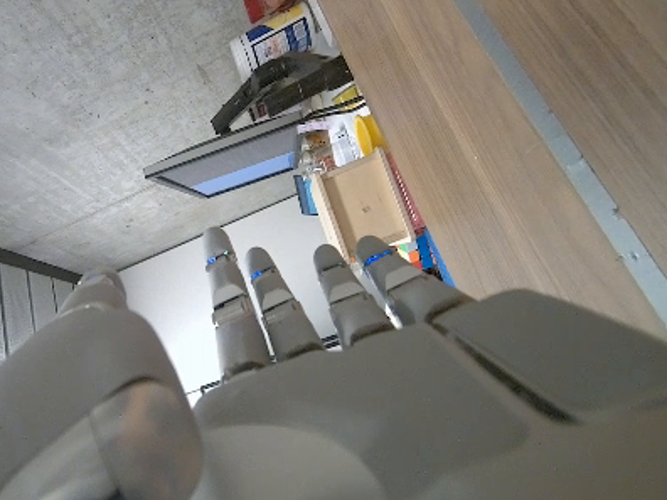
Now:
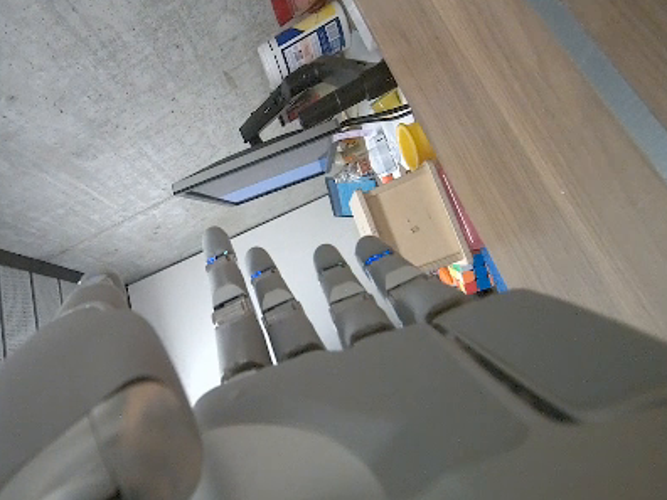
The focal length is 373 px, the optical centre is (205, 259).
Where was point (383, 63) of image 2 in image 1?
[341, 56]
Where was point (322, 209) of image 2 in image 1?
[292, 207]
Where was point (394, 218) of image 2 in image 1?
[349, 199]
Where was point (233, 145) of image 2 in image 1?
[205, 137]
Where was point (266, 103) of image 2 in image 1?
[237, 95]
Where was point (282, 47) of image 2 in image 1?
[252, 43]
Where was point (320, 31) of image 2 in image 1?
[288, 29]
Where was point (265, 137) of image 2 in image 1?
[234, 127]
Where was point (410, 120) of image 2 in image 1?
[365, 112]
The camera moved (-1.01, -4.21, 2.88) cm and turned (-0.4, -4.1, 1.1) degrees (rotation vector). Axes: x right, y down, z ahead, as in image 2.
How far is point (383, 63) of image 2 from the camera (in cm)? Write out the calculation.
Match in image 1: (341, 56)
Lens distortion: small, but non-square pixels can throw off triangulation
Estimated depth: about 58.2 cm
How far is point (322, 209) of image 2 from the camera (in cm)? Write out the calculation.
Match in image 1: (292, 207)
Lens distortion: small
With the camera's turn undone = (292, 207) rotated by (0.4, 4.1, -1.1) degrees = (320, 201)
Parallax in y = 201 - 209 = -8 px, too small to triangulate
Estimated depth: about 236.7 cm
